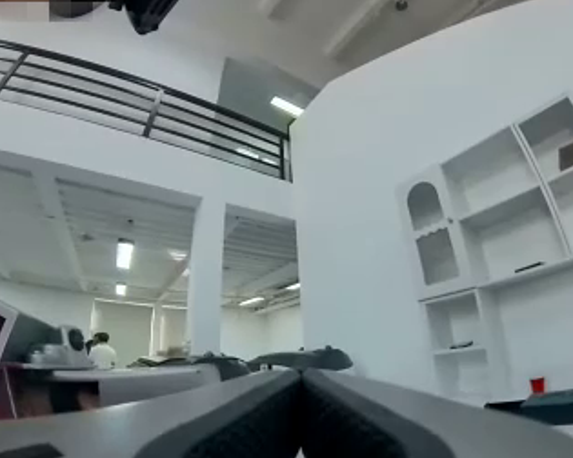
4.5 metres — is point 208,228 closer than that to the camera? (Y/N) Y.
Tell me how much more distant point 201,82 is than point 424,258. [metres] Roughly 1.90 metres.
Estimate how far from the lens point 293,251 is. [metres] Roughly 3.63 metres.
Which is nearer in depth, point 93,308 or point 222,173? Point 222,173.
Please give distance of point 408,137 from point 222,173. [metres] Roughly 1.52 metres.
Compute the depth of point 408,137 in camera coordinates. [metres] Roughly 1.68 metres.
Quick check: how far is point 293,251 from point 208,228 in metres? Roughly 1.70 metres.
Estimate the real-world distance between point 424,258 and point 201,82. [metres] Roughly 3.19 metres.
